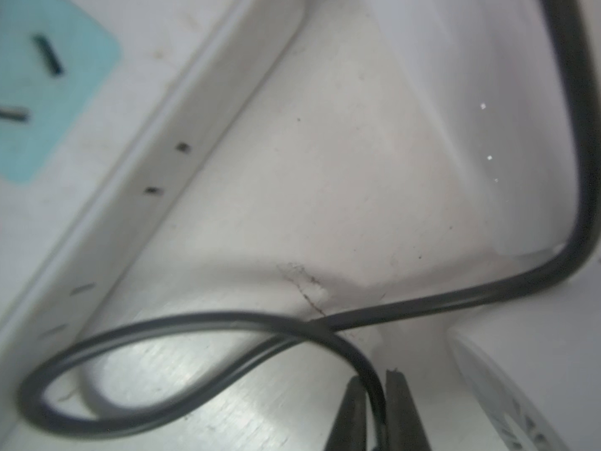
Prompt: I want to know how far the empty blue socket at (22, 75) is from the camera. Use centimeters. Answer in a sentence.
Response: From the lens, the empty blue socket at (22, 75) is about 6.8 centimeters away.

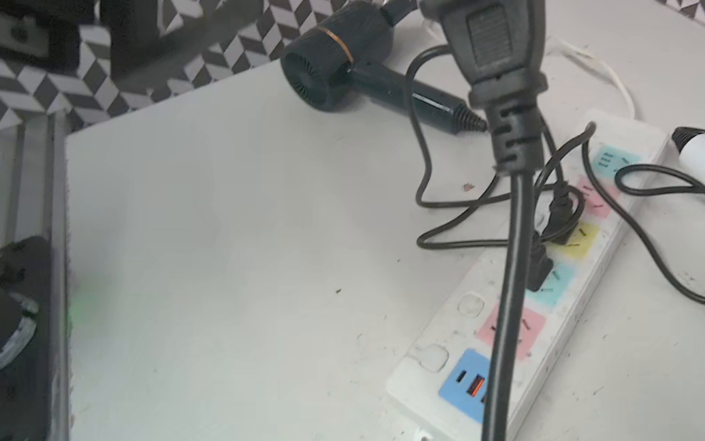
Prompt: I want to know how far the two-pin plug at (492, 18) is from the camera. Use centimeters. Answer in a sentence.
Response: From the lens, the two-pin plug at (492, 18) is about 8.7 centimeters away.

